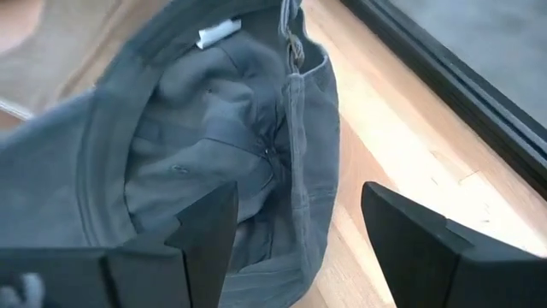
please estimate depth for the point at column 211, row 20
193 mm
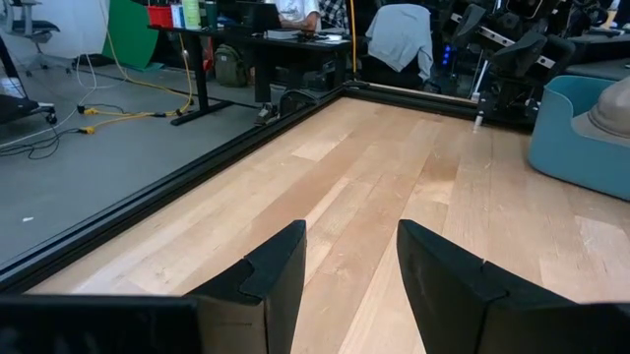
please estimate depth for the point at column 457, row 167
489 mm
